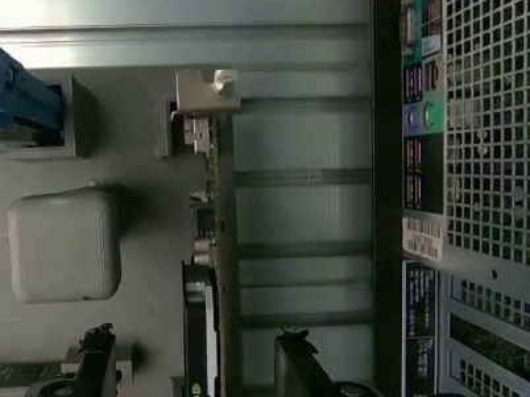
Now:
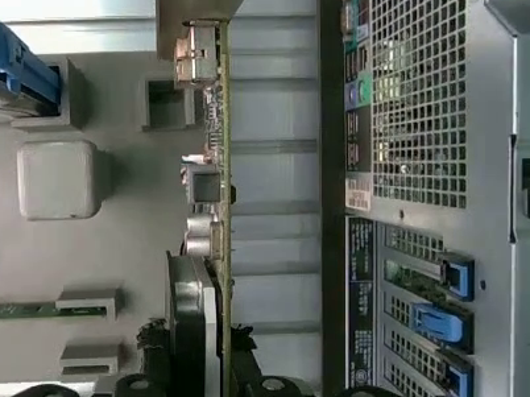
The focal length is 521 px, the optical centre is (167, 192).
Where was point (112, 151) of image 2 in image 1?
[127, 183]
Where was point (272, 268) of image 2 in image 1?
[313, 319]
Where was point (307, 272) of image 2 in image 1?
[356, 323]
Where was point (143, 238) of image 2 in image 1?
[161, 285]
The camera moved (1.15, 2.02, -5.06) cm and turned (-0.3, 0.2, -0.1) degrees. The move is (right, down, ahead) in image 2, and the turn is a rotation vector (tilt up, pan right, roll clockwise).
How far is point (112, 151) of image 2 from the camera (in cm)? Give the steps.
Same point in image 1: (127, 183)
Lens distortion: small
With the camera's turn undone = (127, 183) rotated by (0.3, -0.2, 0.1) degrees = (125, 180)
Shift in y = 180 - 151 = 29 px
Pixels from centre = 180 - 192 = -12 px
Depth = (focal length × move down - pixels from centre × move ahead) / shift = (521 × 2.02 - (-12) × (-5.06)) / 29 = (1052.42 - 60.72) / 29 = 991.7 / 29 = 34.2 cm
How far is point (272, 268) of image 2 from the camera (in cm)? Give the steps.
Same point in image 1: (313, 319)
Lens distortion: small
With the camera's turn undone = (313, 319) rotated by (0.3, -0.2, 0.1) degrees = (311, 316)
Shift in y = 316 - 268 = 48 px
Pixels from centre = 316 - 192 = 124 px
Depth = (focal length × move down - pixels from centre × move ahead) / shift = (521 × 2.02 - 124 × (-5.06)) / 48 = (1052.42 - (-627.44)) / 48 = 1679.86 / 48 = 35.0 cm
